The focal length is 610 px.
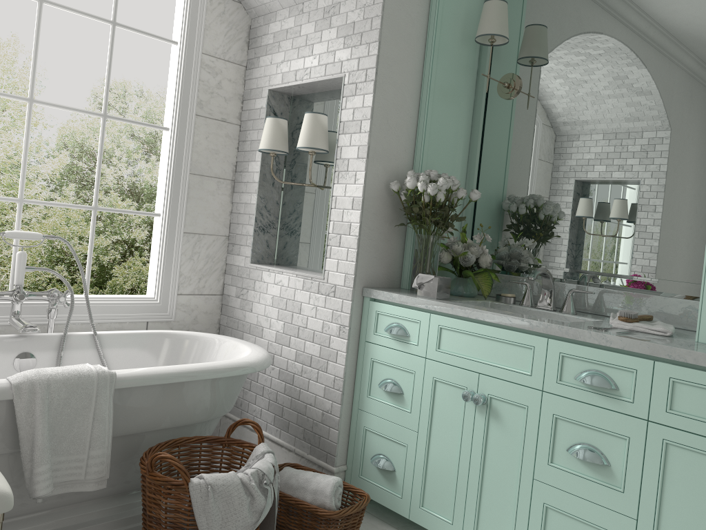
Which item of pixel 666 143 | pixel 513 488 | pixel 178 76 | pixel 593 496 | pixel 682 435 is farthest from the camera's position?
pixel 178 76

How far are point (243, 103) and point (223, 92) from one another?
0.16 metres

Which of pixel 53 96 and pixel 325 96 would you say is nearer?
pixel 325 96

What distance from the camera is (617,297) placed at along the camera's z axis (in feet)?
9.64

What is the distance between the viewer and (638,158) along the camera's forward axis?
2.93 metres

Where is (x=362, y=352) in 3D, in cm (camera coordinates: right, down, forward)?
(5, 59, 317)

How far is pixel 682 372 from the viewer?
2.07 m

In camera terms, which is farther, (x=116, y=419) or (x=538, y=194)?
(x=538, y=194)

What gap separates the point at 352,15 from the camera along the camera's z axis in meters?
3.28

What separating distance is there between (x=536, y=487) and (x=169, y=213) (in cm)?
251

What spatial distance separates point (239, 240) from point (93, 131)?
5431 mm

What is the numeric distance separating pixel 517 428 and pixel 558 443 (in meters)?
0.18

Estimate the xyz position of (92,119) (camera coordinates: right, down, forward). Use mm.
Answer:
(-3538, -1633, 8303)

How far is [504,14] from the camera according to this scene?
3.26 meters

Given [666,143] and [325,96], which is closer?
[666,143]

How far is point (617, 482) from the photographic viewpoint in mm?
2201

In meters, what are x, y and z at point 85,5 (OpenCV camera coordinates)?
(-3.56, -3.10, 8.12)

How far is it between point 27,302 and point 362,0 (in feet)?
7.77

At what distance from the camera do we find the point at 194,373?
2656 millimetres

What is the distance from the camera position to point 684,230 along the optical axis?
9.05 ft

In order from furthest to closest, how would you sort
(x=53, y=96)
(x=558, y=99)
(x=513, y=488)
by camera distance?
(x=53, y=96), (x=558, y=99), (x=513, y=488)

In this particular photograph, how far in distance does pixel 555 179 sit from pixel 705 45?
90 cm

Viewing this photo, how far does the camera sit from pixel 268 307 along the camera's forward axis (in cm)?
364
